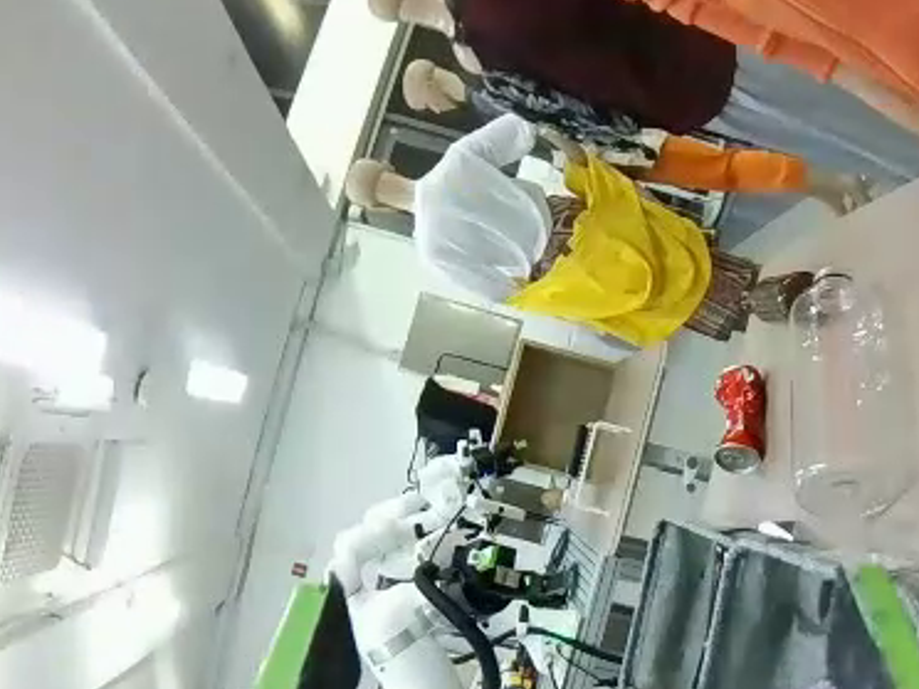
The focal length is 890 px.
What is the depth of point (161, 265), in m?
3.326
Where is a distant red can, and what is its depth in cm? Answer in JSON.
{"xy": [739, 418], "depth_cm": 99.1}
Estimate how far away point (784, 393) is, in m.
0.963
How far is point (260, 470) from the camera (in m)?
4.813
